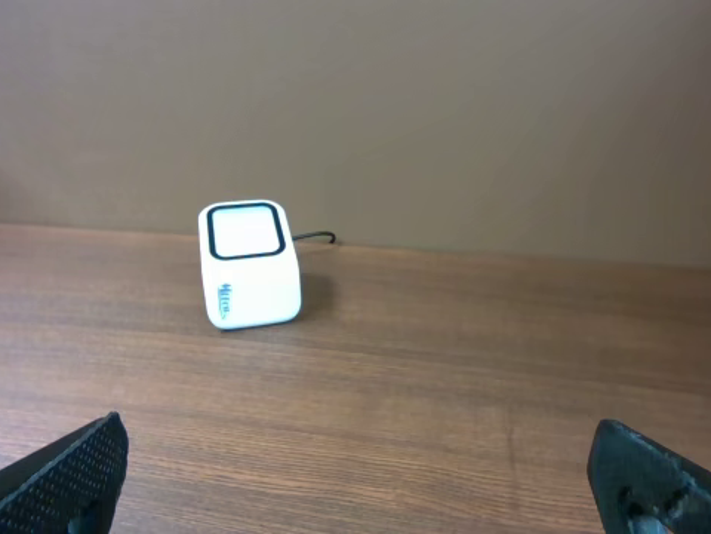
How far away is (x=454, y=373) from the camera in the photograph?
40.3 centimetres

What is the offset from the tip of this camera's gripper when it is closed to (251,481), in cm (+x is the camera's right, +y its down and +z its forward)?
(-6.7, 10.2, 21.1)

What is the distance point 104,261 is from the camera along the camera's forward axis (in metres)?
0.588

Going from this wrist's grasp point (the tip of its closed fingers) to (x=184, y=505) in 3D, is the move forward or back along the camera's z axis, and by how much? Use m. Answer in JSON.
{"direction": "forward", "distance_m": 0.195}

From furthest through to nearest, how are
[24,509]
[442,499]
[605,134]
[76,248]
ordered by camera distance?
[76,248]
[605,134]
[442,499]
[24,509]

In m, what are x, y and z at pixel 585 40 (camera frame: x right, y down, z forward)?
(0.238, -0.234, 0.491)

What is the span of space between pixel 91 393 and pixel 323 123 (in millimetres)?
374

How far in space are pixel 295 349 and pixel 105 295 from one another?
0.763ft

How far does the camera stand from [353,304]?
1.649 ft

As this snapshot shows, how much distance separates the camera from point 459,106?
1.768 ft

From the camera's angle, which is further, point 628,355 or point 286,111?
point 286,111

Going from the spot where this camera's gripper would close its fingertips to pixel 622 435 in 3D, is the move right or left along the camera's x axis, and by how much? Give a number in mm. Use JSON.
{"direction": "right", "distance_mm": 47}

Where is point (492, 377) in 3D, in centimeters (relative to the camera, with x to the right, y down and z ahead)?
(11.4, 9.2, 40.0)

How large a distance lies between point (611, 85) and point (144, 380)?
0.541 meters

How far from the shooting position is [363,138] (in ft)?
1.880

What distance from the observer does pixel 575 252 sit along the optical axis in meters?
0.597

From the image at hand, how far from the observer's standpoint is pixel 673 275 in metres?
0.565

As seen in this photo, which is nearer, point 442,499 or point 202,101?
point 442,499

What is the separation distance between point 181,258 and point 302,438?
342mm

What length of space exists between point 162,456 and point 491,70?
1.574ft

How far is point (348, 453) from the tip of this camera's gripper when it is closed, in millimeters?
251

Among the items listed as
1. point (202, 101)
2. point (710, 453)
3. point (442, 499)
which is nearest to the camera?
point (442, 499)

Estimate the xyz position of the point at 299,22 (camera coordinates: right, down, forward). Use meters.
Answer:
(-0.061, -0.268, 0.526)

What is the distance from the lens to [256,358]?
421mm

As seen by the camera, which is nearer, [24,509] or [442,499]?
[24,509]

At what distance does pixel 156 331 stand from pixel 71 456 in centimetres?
40.5

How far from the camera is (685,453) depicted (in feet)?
1.077
